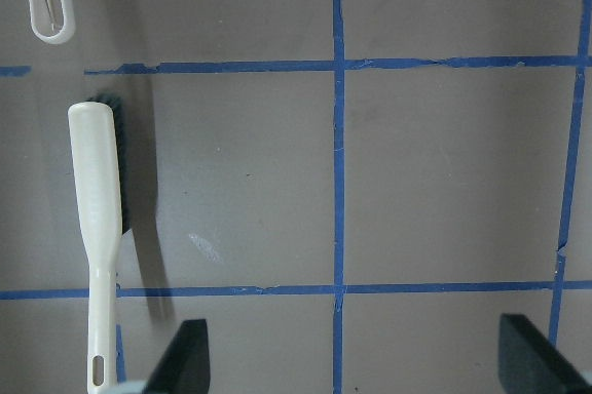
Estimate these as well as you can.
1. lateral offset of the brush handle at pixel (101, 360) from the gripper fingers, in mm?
left 213 millimetres
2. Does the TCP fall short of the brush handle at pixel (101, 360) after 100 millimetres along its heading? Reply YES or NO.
YES
